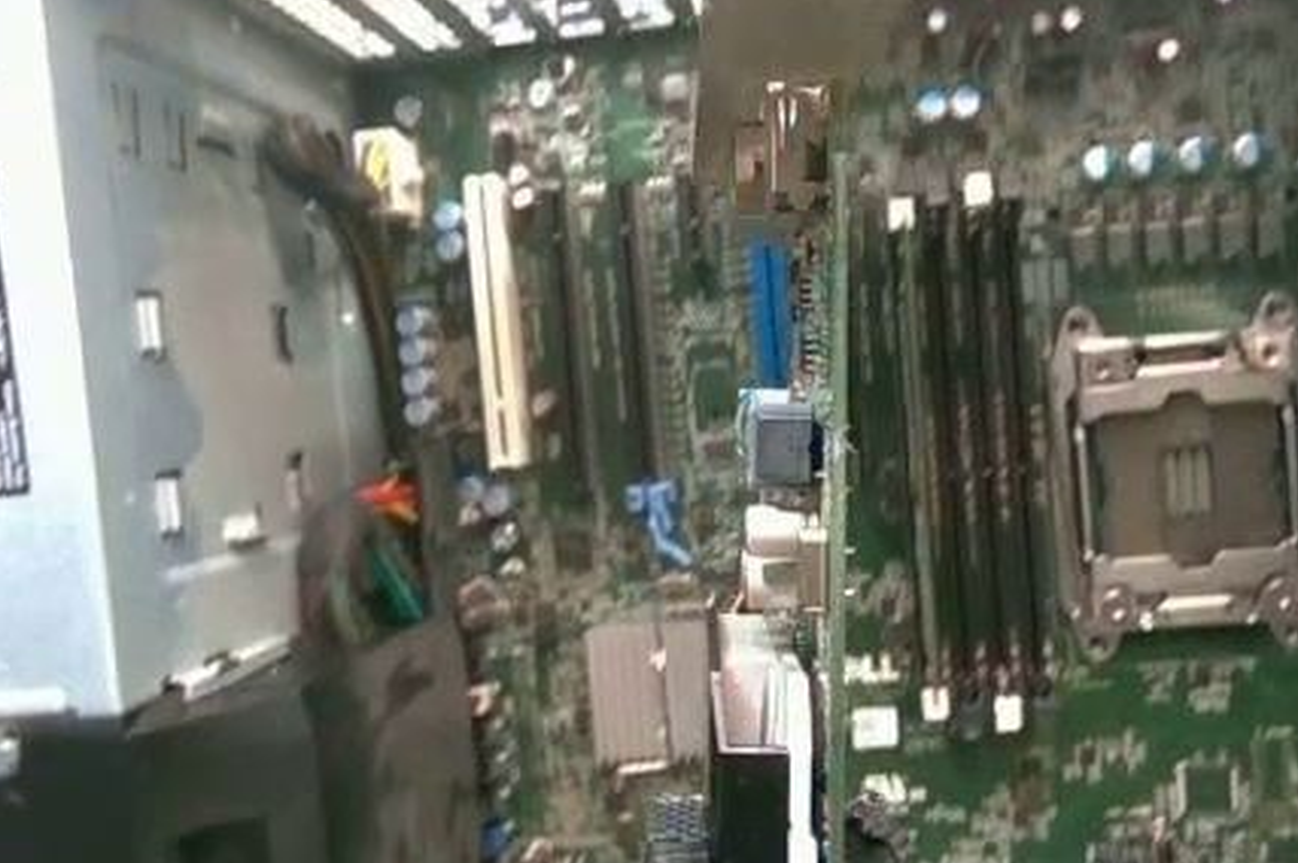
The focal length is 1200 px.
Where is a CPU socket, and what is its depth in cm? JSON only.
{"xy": [1177, 429], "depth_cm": 34.3}
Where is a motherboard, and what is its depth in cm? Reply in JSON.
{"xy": [1135, 308], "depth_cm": 34.4}
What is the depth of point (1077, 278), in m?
0.345
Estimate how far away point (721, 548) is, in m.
0.363
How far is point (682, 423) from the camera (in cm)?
36.1
